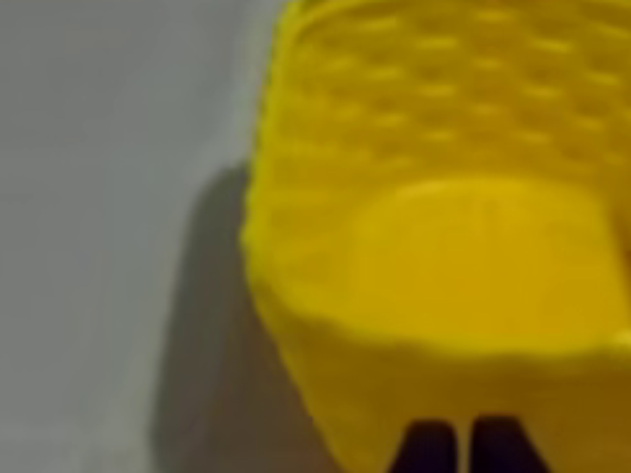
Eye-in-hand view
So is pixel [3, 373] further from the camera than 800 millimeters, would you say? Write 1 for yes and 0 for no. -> 0
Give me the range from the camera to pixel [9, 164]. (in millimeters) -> 519 millimeters
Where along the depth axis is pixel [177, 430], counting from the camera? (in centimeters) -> 37.6 centimeters
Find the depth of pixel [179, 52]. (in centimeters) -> 59.7 centimeters
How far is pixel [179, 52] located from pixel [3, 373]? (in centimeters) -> 26.1 centimeters
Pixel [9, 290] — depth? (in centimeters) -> 44.2 centimeters
